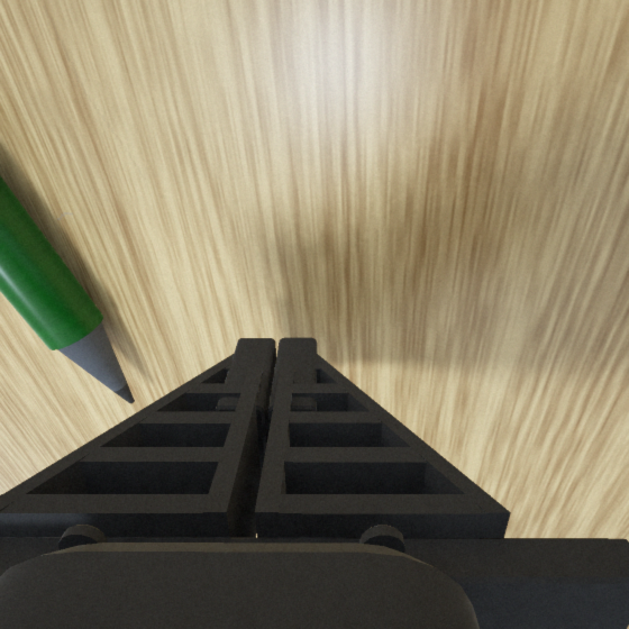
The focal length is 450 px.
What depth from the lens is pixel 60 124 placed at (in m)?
0.102

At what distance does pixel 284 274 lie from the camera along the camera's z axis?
0.354 feet

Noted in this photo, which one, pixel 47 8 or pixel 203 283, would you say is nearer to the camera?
pixel 47 8

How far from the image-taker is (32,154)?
0.110 m

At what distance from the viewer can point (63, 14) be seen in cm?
8.6

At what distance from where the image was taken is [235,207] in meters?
0.101

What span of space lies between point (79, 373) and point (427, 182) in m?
0.144

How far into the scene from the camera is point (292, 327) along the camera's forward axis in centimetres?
11.8

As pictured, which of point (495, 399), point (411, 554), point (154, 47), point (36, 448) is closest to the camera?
point (411, 554)

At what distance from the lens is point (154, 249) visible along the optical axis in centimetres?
11.7

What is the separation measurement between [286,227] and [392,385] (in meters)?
0.050

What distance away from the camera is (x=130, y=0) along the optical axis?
0.266 feet

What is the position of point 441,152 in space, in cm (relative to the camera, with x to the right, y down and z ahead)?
(2.3, -2.9, 8.0)

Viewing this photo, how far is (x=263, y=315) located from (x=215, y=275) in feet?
0.052

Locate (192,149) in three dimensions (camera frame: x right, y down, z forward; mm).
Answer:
(-26, -35, 95)

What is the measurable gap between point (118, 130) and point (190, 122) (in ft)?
0.061

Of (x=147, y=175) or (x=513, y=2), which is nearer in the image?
(x=513, y=2)
